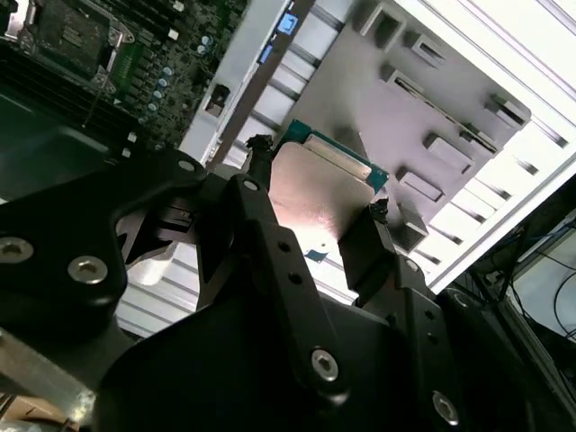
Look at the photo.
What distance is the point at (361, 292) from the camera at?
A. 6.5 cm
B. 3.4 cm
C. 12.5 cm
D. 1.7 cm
C.
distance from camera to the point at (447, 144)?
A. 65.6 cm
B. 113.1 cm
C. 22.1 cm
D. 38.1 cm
D.
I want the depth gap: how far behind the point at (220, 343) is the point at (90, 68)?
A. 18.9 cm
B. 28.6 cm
B.
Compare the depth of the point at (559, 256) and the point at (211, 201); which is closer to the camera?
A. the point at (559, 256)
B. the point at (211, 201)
B.
